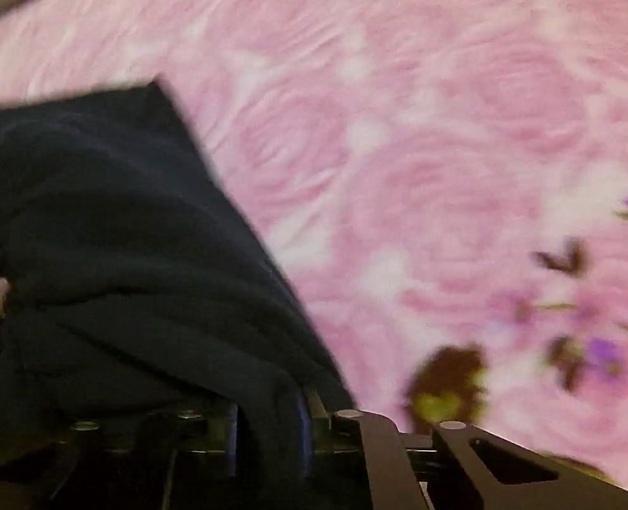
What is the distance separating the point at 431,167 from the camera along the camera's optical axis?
0.890 ft

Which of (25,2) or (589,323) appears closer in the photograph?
(589,323)

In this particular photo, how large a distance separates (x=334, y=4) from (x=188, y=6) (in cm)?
16.4

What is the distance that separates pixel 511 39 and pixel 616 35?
0.299 ft

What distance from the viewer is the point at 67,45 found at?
1.588ft

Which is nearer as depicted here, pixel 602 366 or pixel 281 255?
pixel 602 366

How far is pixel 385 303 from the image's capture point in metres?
0.246

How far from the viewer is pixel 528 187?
0.249m

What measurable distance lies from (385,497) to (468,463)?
1.9 centimetres

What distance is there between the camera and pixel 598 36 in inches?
11.05

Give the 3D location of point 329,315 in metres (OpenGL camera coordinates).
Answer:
(0.009, -0.032, -0.252)

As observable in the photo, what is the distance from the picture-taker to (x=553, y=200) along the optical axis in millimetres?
241

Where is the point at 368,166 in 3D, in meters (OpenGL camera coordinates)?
(0.033, 0.054, -0.284)

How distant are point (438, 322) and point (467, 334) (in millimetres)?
16

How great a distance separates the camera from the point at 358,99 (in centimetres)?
30.9

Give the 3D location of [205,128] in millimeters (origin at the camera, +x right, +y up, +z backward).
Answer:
(-80, 95, -338)

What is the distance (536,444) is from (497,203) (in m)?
0.130

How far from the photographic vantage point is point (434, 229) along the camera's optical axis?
0.255 m

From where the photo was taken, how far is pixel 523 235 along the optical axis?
0.239 meters

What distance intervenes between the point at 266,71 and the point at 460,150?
166 millimetres

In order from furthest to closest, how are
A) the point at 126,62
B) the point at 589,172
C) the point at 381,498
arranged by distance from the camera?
the point at 126,62
the point at 589,172
the point at 381,498

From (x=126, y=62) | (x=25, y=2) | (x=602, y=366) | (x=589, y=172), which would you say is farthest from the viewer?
(x=25, y=2)

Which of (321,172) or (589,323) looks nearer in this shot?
(589,323)
